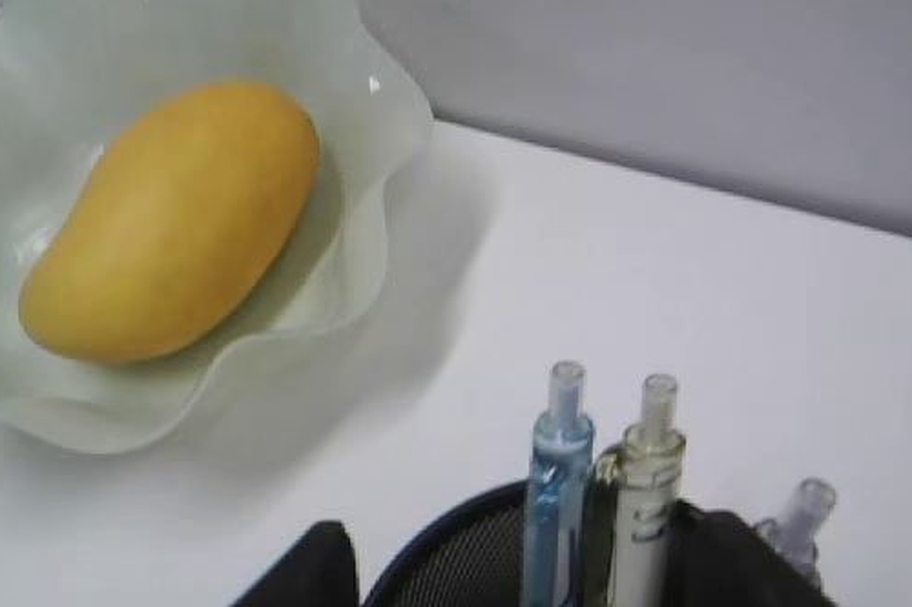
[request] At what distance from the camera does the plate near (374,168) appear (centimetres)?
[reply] Approximately 30.6 centimetres
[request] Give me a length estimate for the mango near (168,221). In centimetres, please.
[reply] Approximately 11.0 centimetres
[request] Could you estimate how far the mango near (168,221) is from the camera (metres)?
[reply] Approximately 0.278 metres
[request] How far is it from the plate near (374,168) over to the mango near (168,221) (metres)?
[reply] Approximately 0.069 metres
